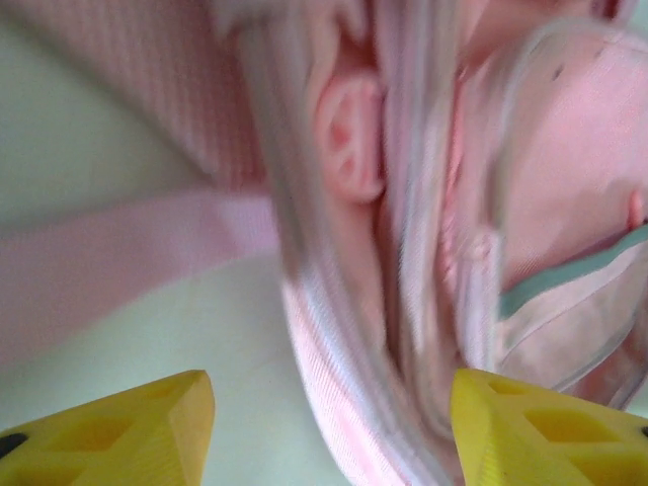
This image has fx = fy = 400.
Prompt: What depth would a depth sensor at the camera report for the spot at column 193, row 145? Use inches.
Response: Approx. 4.6 inches

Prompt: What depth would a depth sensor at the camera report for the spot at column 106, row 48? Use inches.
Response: Approx. 3.8 inches

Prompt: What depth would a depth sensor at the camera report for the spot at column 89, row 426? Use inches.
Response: Approx. 2.8 inches

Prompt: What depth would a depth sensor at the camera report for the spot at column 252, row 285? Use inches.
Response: Approx. 5.7 inches

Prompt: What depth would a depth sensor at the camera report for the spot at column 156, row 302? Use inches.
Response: Approx. 4.8 inches

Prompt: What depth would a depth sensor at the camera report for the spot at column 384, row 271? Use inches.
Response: Approx. 5.0 inches

